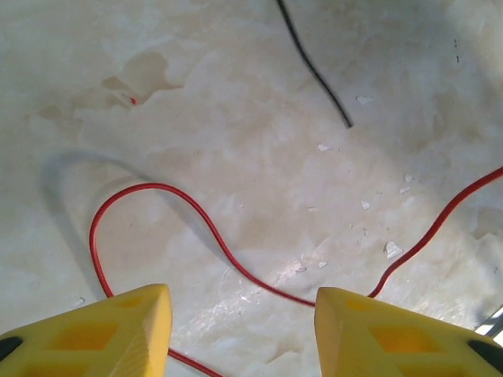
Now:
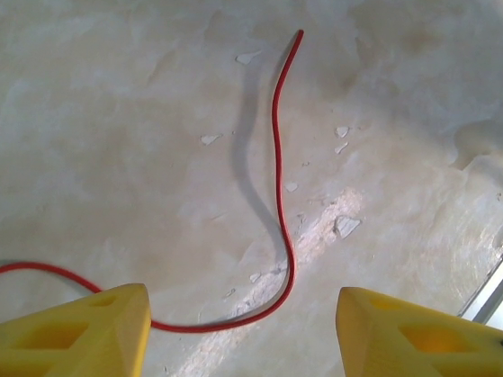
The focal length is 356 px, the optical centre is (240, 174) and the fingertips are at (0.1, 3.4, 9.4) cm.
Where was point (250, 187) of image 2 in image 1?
[339, 194]
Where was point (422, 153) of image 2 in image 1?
[454, 216]
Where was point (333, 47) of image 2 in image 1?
[418, 116]
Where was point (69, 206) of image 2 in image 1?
[216, 158]
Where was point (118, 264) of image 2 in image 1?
[234, 216]
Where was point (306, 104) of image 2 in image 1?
[391, 149]
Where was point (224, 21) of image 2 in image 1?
[356, 68]
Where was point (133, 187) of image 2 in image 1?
[263, 162]
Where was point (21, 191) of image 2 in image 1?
[187, 132]
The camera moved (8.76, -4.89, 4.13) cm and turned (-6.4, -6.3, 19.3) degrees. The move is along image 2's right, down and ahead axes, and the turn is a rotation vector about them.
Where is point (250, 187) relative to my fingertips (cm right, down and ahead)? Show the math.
Match in image 1: (339, 194)
Lens distortion: small
With the camera's turn undone = (339, 194) rotated by (6.4, 6.3, -19.3) degrees = (377, 113)
Disparity in x = 377 - 250 = 127 px
Pixels from centre = 377 - 240 = 137 px
Depth = (focal length * move right - pixels from centre * move ahead) / disparity = (356 * 8.76 - 137 * 4.13) / 127 = (3118.56 - 565.81) / 127 = 2552.75 / 127 = 20.1 cm
Right of the camera = (x - centre x) * depth / focal length = (250 - 240) * 20.1 / 356 = 0.6 cm
Down from the camera = (y - centre y) * depth / focal length = (187 - 174) * 20.1 / 356 = 0.7 cm
Offset = (right, down, depth) - fingertips = (0.6, 0.7, 20.1) - (0.1, 3.4, 9.4) = (0.5, -2.7, 10.7) cm
If I closed now, would that point be between the fingertips? no
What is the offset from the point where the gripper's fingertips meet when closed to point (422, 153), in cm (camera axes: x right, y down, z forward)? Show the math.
Match in image 1: (454, 216)
Lens distortion: small
With the camera's turn undone = (454, 216) rotated by (6.4, 6.3, -19.3) degrees = (507, 93)
Disparity in x = 507 - 422 = 85 px
Pixels from centre = 507 - 240 = 267 px
Depth = (focal length * move right - pixels from centre * move ahead) / disparity = (356 * 8.76 - 267 * 4.13) / 85 = (3118.56 - 1102.71) / 85 = 2015.85 / 85 = 23.7 cm
Right of the camera = (x - centre x) * depth / focal length = (422 - 240) * 23.7 / 356 = 12.1 cm
Down from the camera = (y - centre y) * depth / focal length = (153 - 174) * 23.7 / 356 = -1.4 cm
Offset = (right, down, depth) - fingertips = (12.1, -1.4, 23.7) - (0.1, 3.4, 9.4) = (12.0, -4.8, 14.3) cm
If I closed now, would that point be between the fingertips? no
